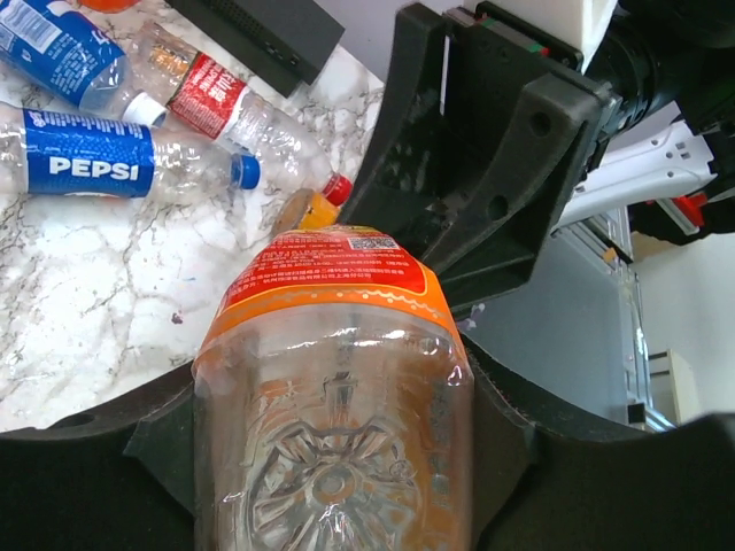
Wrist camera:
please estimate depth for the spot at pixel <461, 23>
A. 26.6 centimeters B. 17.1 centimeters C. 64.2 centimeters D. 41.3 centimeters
B
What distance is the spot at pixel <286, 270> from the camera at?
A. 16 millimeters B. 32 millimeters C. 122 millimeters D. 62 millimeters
C
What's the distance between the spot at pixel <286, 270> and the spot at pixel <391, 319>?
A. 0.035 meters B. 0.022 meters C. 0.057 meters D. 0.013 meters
A
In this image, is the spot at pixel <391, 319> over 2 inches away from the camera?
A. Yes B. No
A
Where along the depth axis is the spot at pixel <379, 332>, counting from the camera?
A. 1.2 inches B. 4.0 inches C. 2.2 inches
B
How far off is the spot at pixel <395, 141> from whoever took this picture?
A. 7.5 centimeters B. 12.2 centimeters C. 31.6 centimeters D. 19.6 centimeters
D
